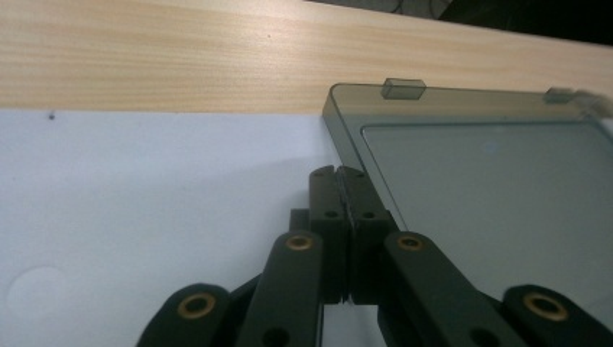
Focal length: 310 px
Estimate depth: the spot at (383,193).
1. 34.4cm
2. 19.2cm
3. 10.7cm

3

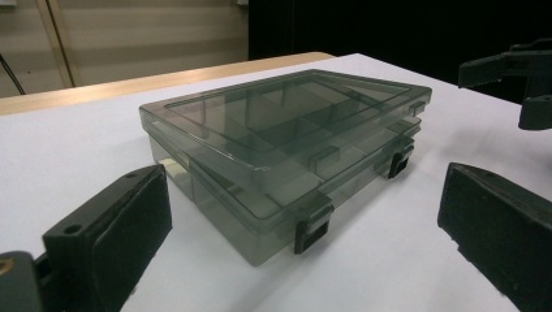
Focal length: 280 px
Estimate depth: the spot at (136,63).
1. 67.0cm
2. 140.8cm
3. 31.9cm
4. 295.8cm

2

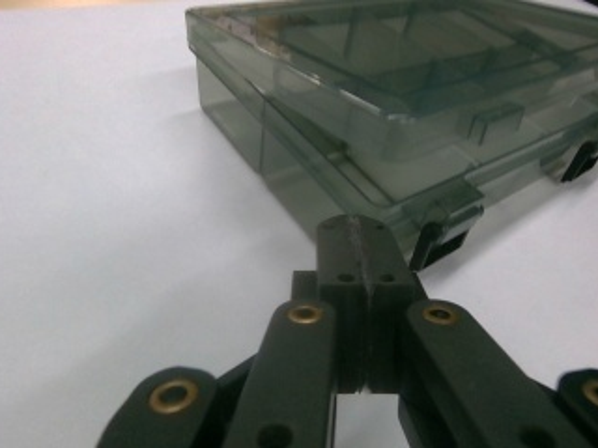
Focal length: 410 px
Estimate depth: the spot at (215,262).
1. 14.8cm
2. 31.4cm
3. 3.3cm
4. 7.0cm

1

